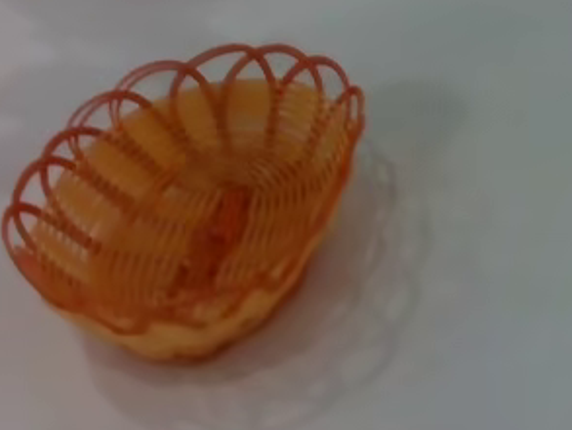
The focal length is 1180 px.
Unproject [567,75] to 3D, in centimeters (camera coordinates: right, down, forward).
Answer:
(13.4, -6.6, 55.1)

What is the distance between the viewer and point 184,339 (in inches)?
15.82

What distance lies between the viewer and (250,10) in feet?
2.197

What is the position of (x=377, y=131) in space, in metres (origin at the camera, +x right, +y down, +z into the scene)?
(0.041, -0.038, 0.535)

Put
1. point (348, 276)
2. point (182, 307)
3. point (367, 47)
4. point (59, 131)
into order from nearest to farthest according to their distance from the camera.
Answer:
1. point (182, 307)
2. point (348, 276)
3. point (59, 131)
4. point (367, 47)

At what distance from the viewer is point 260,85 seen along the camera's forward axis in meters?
0.511

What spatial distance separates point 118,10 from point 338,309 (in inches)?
12.88

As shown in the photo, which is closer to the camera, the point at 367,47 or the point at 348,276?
the point at 348,276

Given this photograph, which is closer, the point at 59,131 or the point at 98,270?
the point at 98,270

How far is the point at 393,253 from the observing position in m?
0.456

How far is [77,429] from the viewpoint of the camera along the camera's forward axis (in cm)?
40.4

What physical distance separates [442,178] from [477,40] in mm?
131

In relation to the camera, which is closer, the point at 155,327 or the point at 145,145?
the point at 155,327

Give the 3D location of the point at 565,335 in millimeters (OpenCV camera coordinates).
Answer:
(95, 41, 400)

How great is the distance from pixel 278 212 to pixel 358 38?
0.594 feet

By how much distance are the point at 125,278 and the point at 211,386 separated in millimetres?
69

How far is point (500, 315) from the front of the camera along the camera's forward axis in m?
0.415

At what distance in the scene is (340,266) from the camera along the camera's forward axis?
0.454 meters

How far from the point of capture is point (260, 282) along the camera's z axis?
383mm

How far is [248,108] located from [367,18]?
0.155m

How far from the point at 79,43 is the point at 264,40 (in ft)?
0.347

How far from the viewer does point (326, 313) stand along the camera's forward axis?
0.431 meters

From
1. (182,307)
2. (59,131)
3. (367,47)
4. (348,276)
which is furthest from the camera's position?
(367,47)
